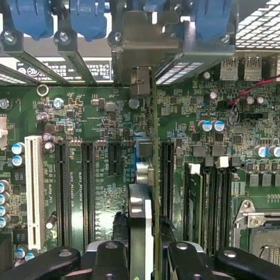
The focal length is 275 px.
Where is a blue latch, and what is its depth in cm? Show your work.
Location: (31, 12)
Edge pixels: (12, 19), (50, 11)
Size in the image = sqrt((50 - 12)^2 + (19 - 11)^2) = 39 px
True size: about 1.2 cm
Distance = focal length * true size / size in the image = 275 * 1.2 / 39 = 8.5 cm
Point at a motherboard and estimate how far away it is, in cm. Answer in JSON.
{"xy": [93, 108], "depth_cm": 21.3}
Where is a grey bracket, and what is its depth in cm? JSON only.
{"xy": [142, 40], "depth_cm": 10.2}
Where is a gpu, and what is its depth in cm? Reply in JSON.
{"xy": [140, 212], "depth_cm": 13.2}
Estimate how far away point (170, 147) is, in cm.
21.4
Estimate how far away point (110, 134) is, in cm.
21.5
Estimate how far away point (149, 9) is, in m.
0.097
